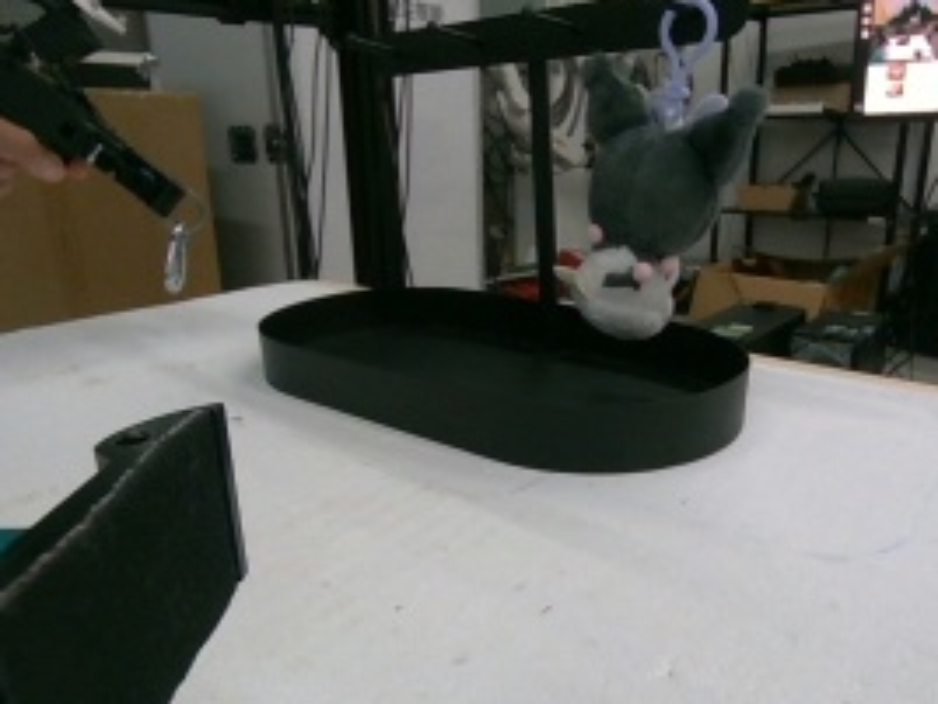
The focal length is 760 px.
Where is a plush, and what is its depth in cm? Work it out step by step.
Position in the image: (663, 169)
Edge pixels: (622, 338), (666, 129)
Size in pixels = sqrt((666 - 622)**2 + (338 - 129)**2) = 214 px
Actual size ~ 10.6 cm
Depth = focal length * actual size / size in pixels = 760 * 10.6 / 214 = 37.6 cm
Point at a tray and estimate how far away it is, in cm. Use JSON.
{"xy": [453, 359], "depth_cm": 47.2}
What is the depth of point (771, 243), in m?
3.176
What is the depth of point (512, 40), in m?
0.405
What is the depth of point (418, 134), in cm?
235.8
